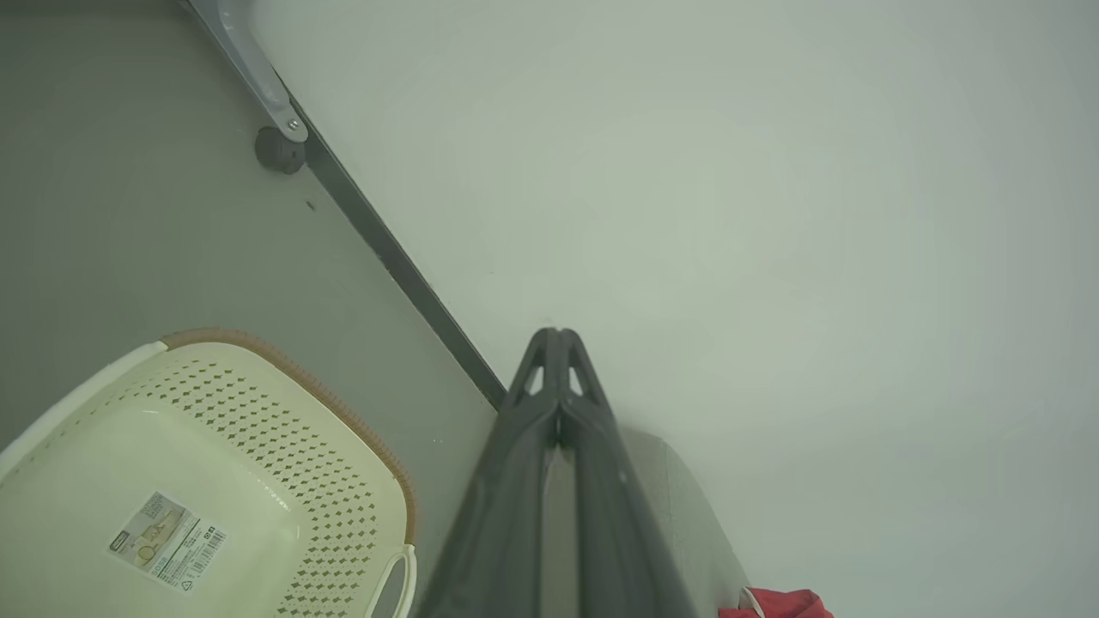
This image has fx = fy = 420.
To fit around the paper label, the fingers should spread 8.0 cm.
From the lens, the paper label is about 36.5 cm away.
